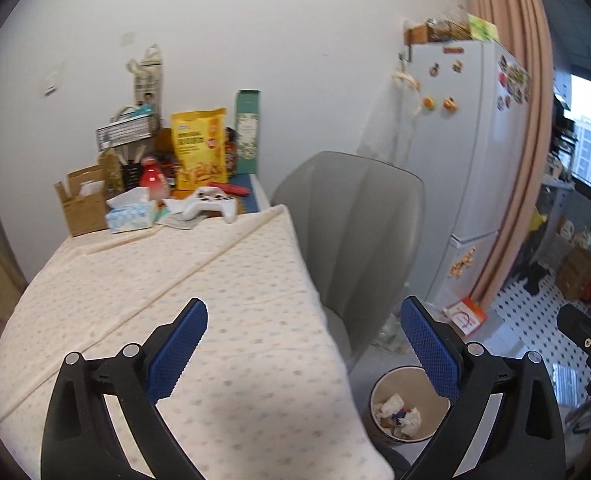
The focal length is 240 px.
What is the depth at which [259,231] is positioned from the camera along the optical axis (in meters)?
0.589

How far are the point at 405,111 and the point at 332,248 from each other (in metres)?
0.823

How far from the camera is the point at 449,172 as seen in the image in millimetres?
854

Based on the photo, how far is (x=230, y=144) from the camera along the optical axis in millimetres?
881

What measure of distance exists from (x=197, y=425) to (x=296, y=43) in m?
1.245

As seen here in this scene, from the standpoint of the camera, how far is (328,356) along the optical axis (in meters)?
0.307

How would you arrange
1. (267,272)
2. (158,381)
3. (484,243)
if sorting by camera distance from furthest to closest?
(484,243) > (267,272) > (158,381)

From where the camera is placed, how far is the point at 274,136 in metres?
1.018

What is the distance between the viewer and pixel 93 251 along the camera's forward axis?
1.503 feet

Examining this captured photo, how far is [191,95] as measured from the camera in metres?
0.829

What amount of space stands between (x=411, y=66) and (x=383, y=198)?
0.861 meters

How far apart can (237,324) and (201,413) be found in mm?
154

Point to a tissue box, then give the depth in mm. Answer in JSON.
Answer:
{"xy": [129, 216], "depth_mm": 532}

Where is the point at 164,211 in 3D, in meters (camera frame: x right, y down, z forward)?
(-0.389, -0.081, 0.646)

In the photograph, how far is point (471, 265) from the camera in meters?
1.022

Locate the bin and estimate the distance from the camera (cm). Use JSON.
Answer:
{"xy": [409, 407], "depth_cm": 62.4}

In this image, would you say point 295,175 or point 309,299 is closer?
point 309,299

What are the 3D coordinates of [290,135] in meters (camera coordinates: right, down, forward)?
(-0.023, -0.475, 1.035)

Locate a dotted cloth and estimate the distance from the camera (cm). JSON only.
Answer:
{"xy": [176, 295], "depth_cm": 38.8}

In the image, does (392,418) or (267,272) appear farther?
(392,418)
